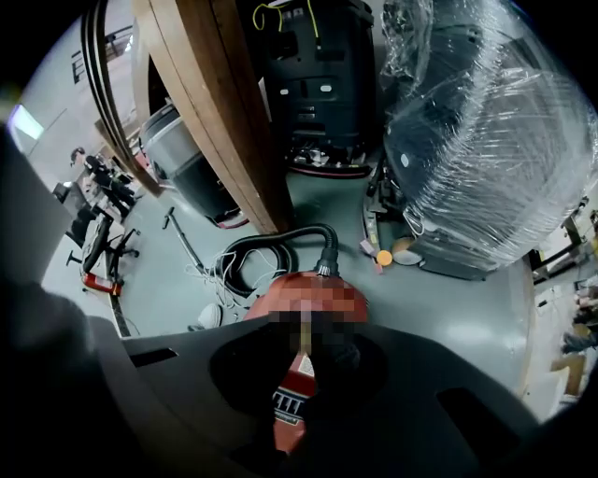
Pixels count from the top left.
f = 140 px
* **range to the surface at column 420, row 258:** 512 millimeters.
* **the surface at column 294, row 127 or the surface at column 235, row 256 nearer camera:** The surface at column 235, row 256.
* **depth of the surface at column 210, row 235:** 873 millimeters.
